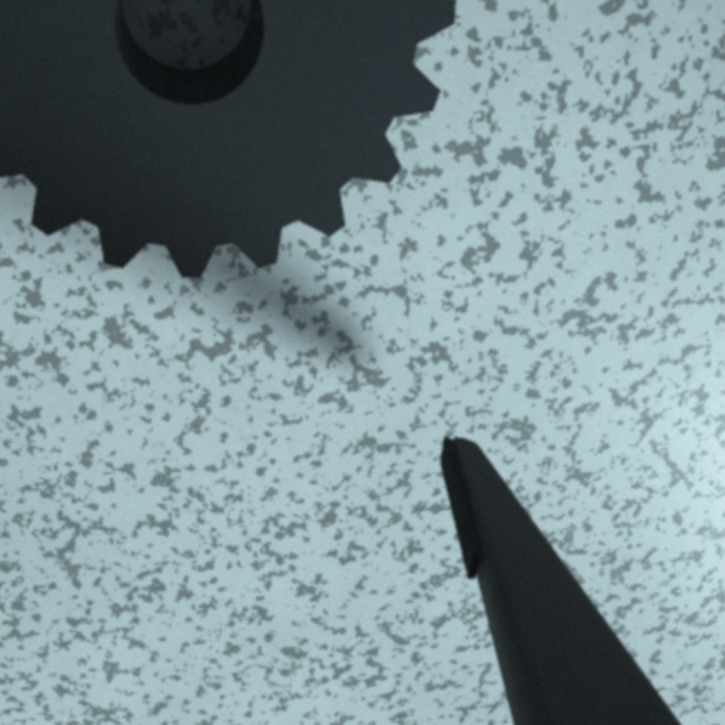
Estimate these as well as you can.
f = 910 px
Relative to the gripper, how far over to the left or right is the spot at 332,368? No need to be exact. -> right 2 centimeters
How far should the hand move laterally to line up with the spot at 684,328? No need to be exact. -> right 7 centimeters
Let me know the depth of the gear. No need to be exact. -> 9 centimeters
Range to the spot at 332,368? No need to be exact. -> 13 centimeters
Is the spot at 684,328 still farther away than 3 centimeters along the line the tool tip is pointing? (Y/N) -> N
